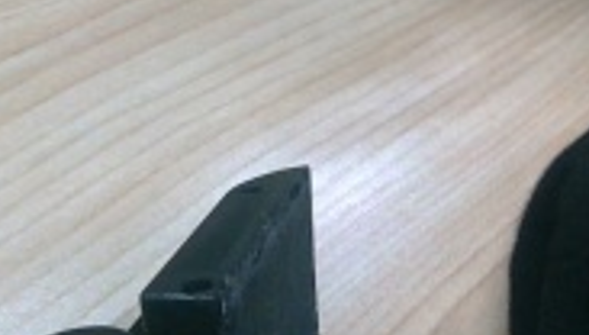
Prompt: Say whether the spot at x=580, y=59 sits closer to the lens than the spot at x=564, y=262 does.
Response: No.

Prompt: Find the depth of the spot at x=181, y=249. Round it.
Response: 8 cm.

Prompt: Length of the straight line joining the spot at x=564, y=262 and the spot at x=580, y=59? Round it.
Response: 8 cm.

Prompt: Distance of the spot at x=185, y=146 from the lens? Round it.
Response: 16 cm.

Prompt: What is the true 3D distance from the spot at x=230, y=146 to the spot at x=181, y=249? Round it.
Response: 8 cm.

